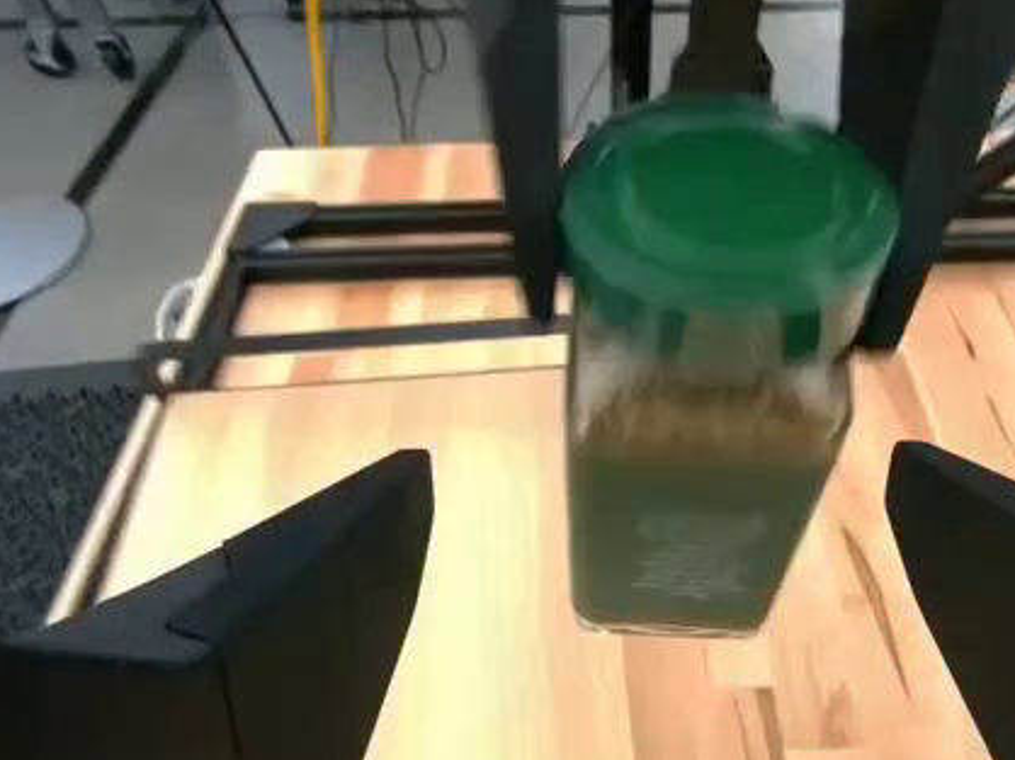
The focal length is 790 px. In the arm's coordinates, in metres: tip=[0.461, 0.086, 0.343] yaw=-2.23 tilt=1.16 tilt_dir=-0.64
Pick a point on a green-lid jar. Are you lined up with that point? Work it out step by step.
Green-lid jar: pixel (715, 360)
Where the gripper would land, going straight down: (671, 480)
Gap right in the image ~ 0.005 m
Gap up in the image ~ 0.005 m
Image right, in the arm's axes = (cos(yaw), sin(yaw)) = (cos(-2.23), sin(-2.23)) = (-0.612, -0.790)
Image up, in the arm's axes = (-sin(yaw), cos(yaw)) = (0.790, -0.612)
Move = gap right * image right + gap up * image up = 0.005 * (-0.612, -0.790) + 0.005 * (0.790, -0.612) = (0.001, -0.007) m
Goal = tip + move = (0.461, 0.086) + (0.001, -0.007) = (0.462, 0.079) m
Length of the move = sqrt(0.001**2 + (-0.007)**2) = 0.007 m
Lined up (within 0.02 m)? 0.007 < 0.02, so yes
